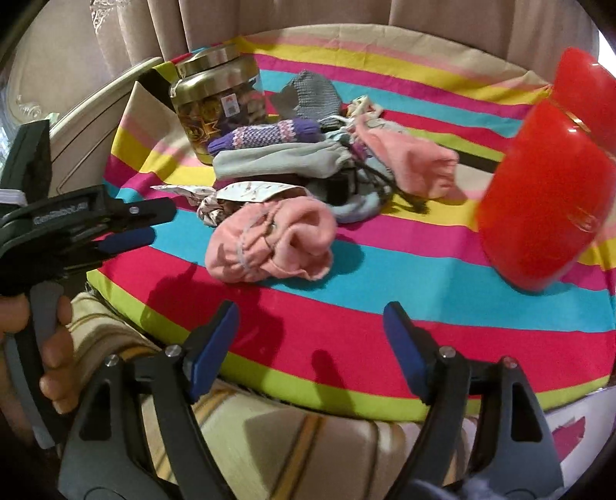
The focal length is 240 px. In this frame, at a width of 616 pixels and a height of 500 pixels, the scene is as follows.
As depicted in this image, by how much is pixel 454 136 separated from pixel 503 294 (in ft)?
0.930

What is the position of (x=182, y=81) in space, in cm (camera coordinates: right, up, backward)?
(-16.6, 20.5, -22.2)

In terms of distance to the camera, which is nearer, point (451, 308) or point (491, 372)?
point (491, 372)

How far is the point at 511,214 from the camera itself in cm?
14.9

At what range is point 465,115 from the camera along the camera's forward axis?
0.362 m

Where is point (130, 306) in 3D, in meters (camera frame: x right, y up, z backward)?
(-0.202, -0.075, -0.201)

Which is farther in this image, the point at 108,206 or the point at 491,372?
the point at 108,206

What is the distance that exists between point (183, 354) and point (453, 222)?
259mm

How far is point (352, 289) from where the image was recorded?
0.197 metres

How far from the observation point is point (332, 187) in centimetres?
21.7

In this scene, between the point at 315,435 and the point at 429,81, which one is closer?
the point at 315,435

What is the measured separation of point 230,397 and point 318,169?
0.197m

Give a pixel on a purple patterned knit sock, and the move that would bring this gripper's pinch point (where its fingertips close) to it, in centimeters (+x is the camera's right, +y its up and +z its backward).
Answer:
(266, 135), offset (-4.8, 14.6, -10.0)

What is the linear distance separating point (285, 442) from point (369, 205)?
213 mm

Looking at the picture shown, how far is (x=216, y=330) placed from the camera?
0.287 feet

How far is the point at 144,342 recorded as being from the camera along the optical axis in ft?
0.554

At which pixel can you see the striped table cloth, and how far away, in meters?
[359, 343], 0.169 meters

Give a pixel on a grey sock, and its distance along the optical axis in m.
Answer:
[277,164], 0.205 m

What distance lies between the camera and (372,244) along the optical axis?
0.722ft

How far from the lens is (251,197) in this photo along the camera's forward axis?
0.681 ft
